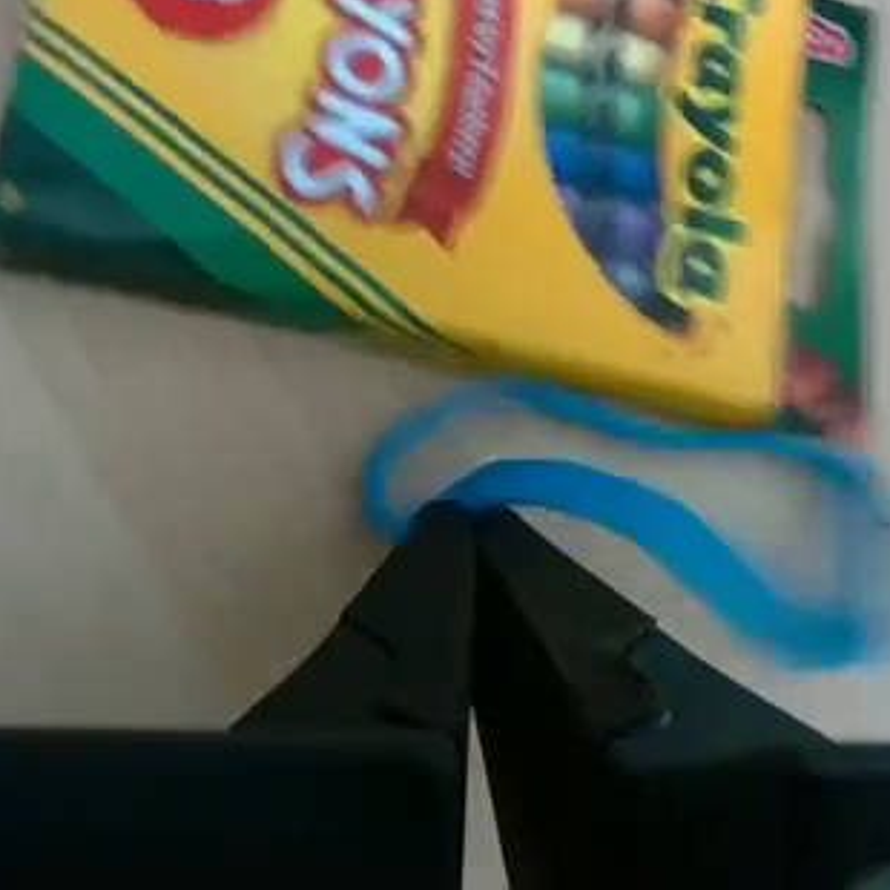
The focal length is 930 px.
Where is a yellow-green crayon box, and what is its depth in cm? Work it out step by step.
Pixel: (409, 90)
Endpoints: (34, 1), (793, 172)
Apparent size = √((793 - 34)² + (172 - 1)²) = 778 px
True size ≈ 9.7 cm
Distance = focal length · true size / apparent size = 930 · 9.7 / 778 = 11.6 cm
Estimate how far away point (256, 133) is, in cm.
10.7
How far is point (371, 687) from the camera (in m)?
0.064
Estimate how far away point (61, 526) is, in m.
0.105
